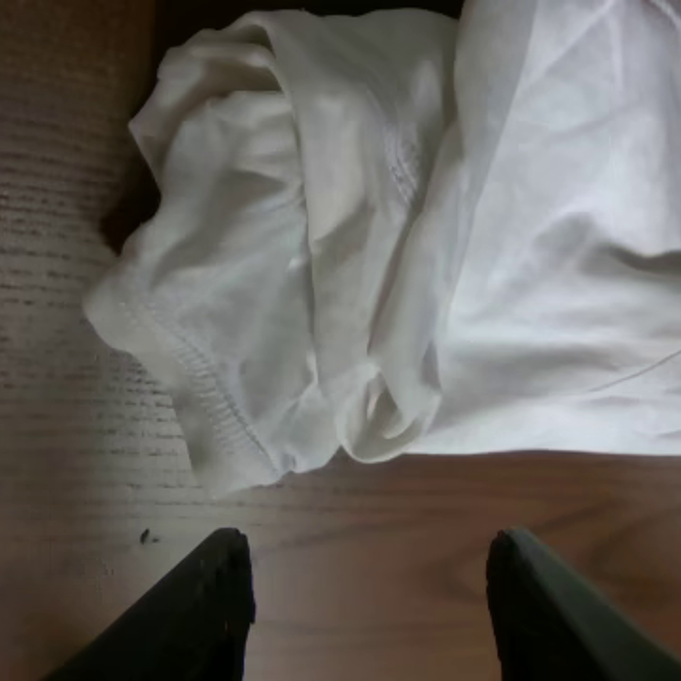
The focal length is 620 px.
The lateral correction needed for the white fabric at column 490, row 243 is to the right.
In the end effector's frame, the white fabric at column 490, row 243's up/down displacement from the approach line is 0.023 m up.
